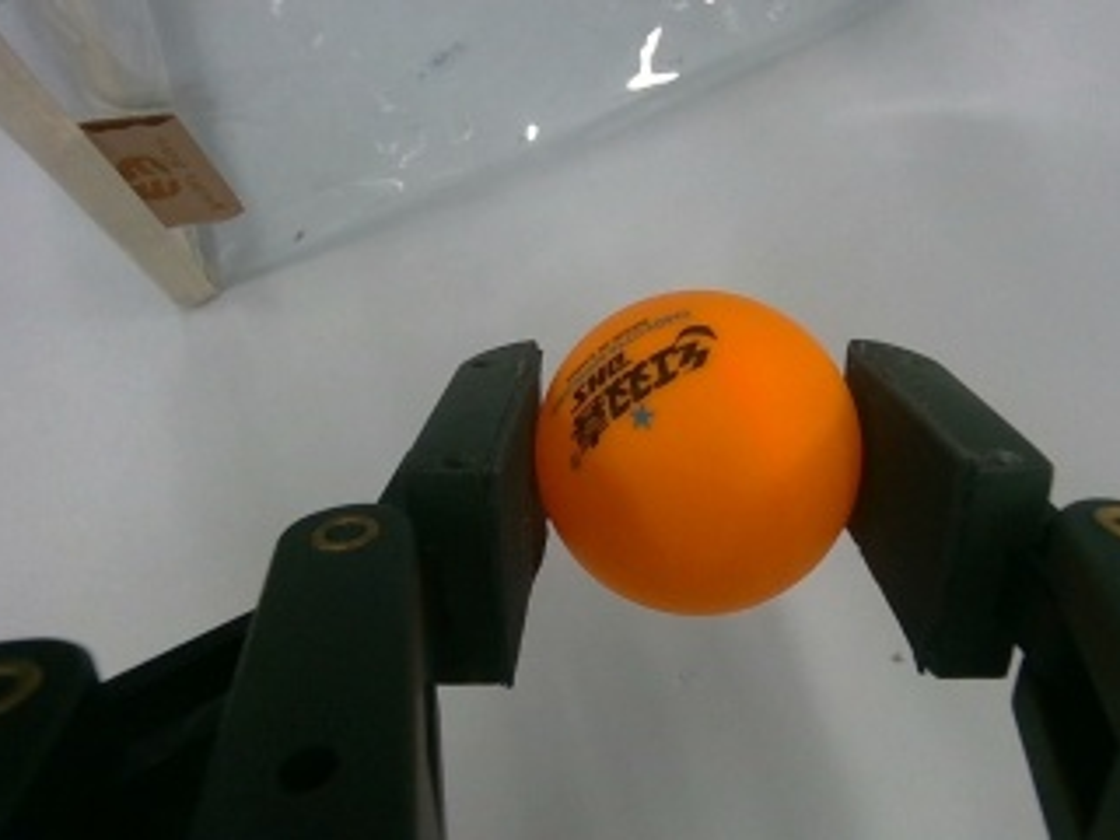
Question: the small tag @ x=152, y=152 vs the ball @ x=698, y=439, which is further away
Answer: the small tag

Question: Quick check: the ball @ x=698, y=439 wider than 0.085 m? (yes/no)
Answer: no

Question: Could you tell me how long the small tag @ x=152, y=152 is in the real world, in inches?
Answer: 1.1 in

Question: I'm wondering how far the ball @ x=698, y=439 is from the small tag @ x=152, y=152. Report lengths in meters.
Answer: 0.137 m

